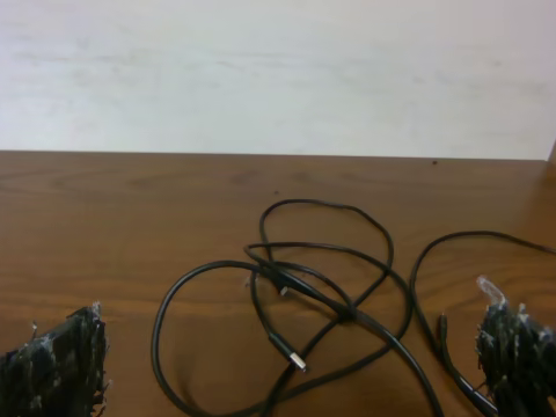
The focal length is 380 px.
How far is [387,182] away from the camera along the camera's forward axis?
1.800ft

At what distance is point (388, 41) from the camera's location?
1.763 feet

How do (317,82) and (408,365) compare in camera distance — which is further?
(317,82)

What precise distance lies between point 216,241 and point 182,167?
0.191m

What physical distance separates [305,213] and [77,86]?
0.375 metres

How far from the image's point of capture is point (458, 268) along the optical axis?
1.267ft

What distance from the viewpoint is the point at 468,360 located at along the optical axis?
28.7 cm

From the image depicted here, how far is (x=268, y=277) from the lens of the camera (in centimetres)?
35.5

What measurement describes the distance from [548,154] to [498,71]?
19.6cm

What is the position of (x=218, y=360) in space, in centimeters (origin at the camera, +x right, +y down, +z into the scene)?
(-4.4, 11.3, 27.9)

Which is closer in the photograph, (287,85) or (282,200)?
(282,200)

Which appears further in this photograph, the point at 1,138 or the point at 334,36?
the point at 1,138

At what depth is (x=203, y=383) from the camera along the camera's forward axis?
0.262 meters

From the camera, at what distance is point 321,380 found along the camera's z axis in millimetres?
267

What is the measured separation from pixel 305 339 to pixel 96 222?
27.1 centimetres

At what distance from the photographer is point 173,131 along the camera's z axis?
57.9cm

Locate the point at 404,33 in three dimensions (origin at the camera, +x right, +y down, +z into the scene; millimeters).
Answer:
(183, -252, 533)
